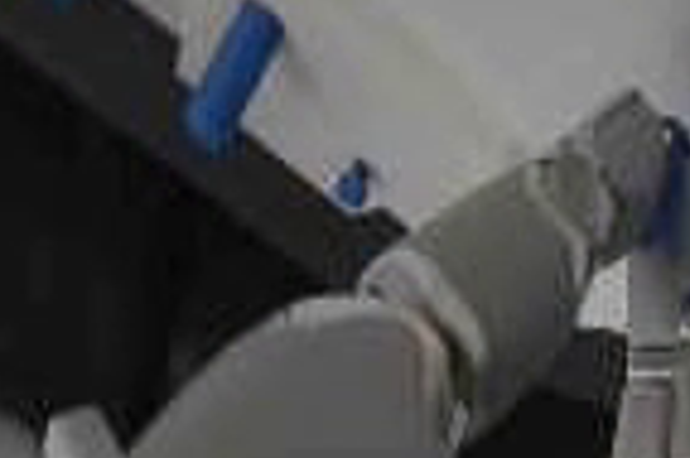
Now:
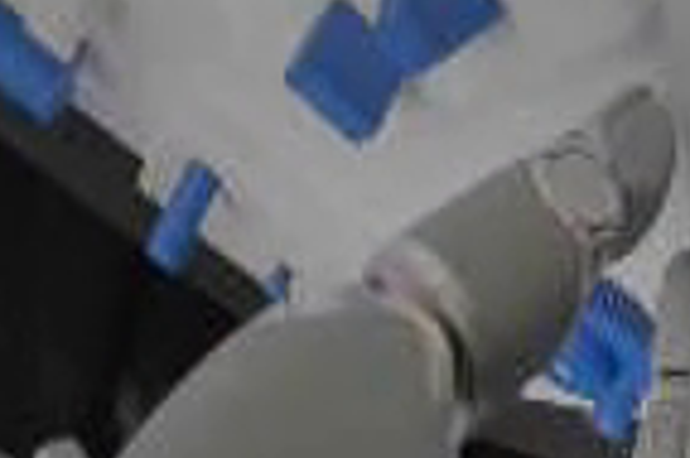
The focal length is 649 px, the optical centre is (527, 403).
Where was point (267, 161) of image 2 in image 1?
out of view
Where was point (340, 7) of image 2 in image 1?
out of view
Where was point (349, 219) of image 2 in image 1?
[464, 67]
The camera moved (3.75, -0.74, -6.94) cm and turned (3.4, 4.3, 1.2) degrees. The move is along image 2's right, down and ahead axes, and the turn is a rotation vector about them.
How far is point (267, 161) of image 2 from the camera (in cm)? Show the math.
Same point in image 1: out of view, so can't triangulate
Depth by eye ≈ 23.2 cm
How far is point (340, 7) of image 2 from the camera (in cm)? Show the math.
Same point in image 1: out of view, so can't triangulate
Depth by eye ≈ 12.6 cm
